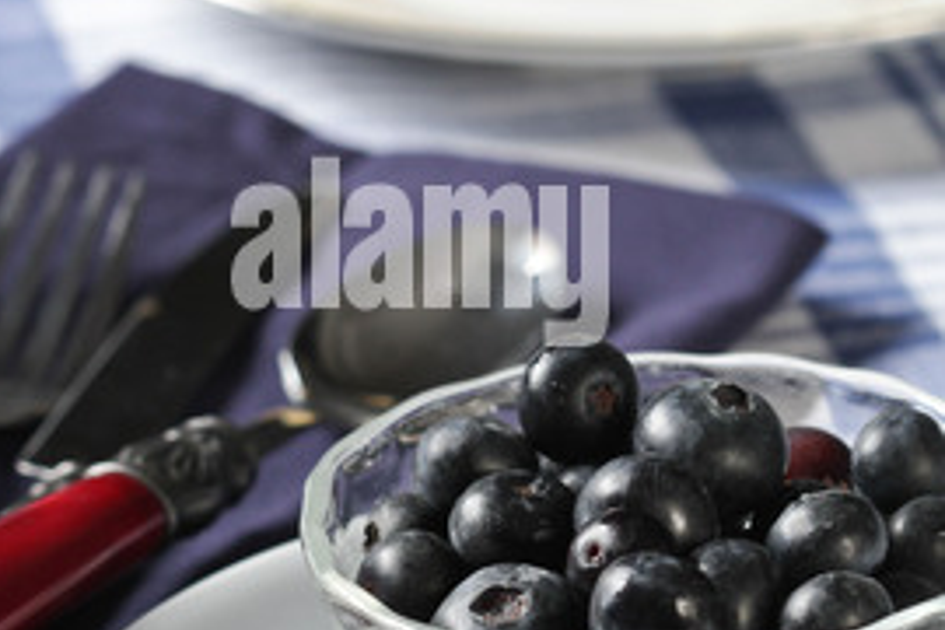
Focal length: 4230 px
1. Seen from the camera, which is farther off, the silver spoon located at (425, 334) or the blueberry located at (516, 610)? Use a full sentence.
Out of the silver spoon located at (425, 334) and the blueberry located at (516, 610), the one further from the camera is the silver spoon.
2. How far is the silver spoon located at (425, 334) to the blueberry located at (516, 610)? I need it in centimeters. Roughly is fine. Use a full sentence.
The silver spoon located at (425, 334) and the blueberry located at (516, 610) are 13cm apart.
